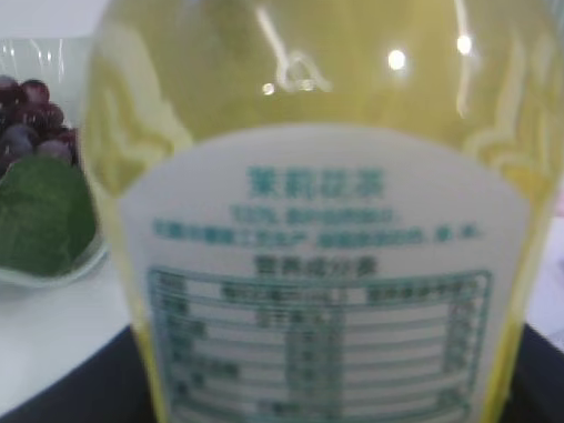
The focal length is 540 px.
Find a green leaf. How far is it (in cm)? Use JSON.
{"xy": [29, 224], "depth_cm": 27.2}
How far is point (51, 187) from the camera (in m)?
0.279
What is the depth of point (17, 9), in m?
0.532
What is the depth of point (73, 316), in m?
0.297
